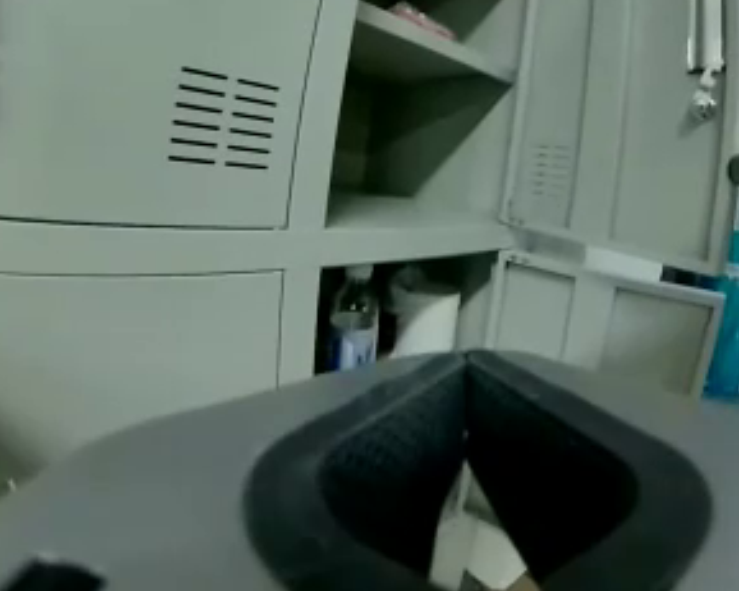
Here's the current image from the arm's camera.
the spot at pixel (111, 21) vs the spot at pixel (668, 167) closest: spot at pixel (111, 21)
the smaller door at (612, 321) depth (from camera) (inches): 15.0
the spot at pixel (292, 21) z-depth (inches): 8.8
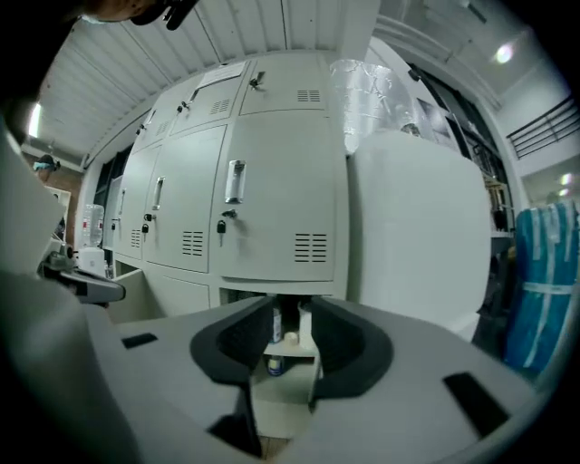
the open bottom locker at (282, 350) vs the closed door at (271, 207) closest: closed door
the spot at pixel (372, 232) depth (from camera) (inches): 10.5
the spot at pixel (250, 162) z-depth (inches): 11.8
